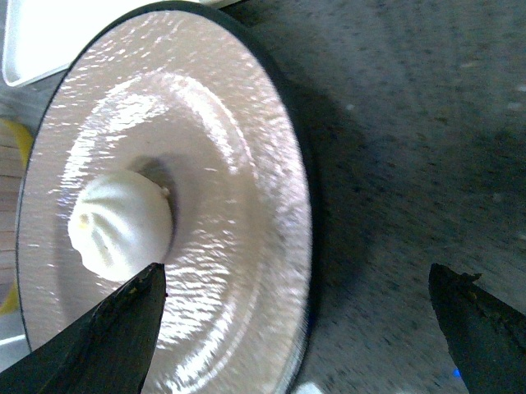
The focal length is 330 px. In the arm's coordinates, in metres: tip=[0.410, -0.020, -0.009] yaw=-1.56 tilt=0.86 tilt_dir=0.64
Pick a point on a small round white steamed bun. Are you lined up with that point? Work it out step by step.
Small round white steamed bun: at (119, 226)
Where the gripper would land if lowered vertically: (302, 272)
Gap right in the picture ≈ -0.091 m
Gap up in the picture ≈ 0.016 m
Picture right, in the arm's axes = (cos(yaw), sin(yaw)) = (cos(-1.56), sin(-1.56)) = (0.011, -1.000)
Picture up, in the arm's axes = (-sin(yaw), cos(yaw)) = (1.000, 0.011)
Move = gap right * picture right + gap up * picture up = -0.091 * (0.011, -1.000) + 0.016 * (1.000, 0.011) = (0.015, 0.091) m
Goal = tip + move = (0.410, -0.020) + (0.015, 0.091) = (0.425, 0.071) m
Distance to move = sqrt(0.015^2 + 0.091^2) = 0.092 m
Lined up (within 0.02 m)? 0.092 >= 0.02, so no
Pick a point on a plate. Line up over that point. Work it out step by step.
Plate: at (170, 98)
Where the gripper would land if lowered vertically: (302, 272)
Gap right in the picture ≈ -0.080 m
Gap up in the picture ≈ 0.083 m
Picture right, in the arm's axes = (cos(yaw), sin(yaw)) = (cos(-1.56), sin(-1.56)) = (0.011, -1.000)
Picture up, in the arm's axes = (-sin(yaw), cos(yaw)) = (1.000, 0.011)
Move = gap right * picture right + gap up * picture up = -0.080 * (0.011, -1.000) + 0.083 * (1.000, 0.011) = (0.082, 0.081) m
Goal = tip + move = (0.410, -0.020) + (0.082, 0.081) = (0.492, 0.061) m
Distance to move = sqrt(0.082^2 + 0.081^2) = 0.115 m
Lined up already (within 0.02 m)? 0.115 >= 0.02, so no
